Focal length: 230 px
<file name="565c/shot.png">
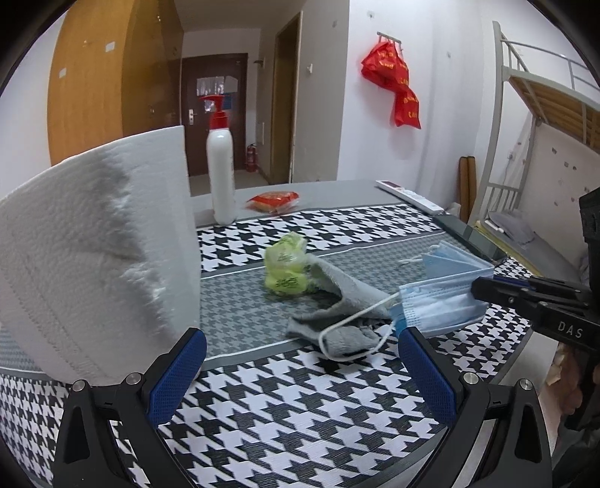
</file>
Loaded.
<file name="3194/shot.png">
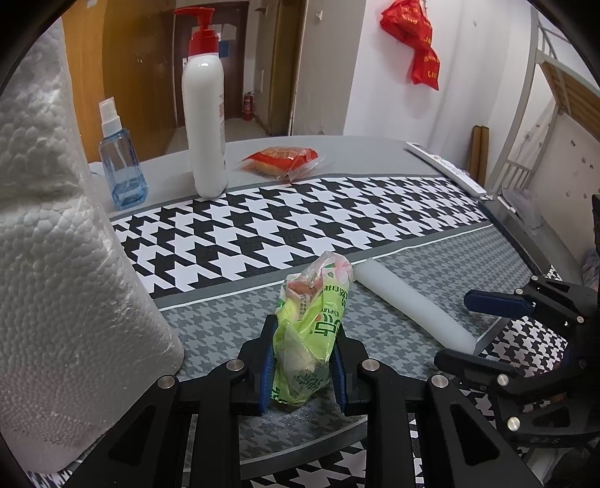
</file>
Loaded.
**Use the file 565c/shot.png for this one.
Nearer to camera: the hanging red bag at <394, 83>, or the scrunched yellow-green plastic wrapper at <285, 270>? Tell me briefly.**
I'd say the scrunched yellow-green plastic wrapper.

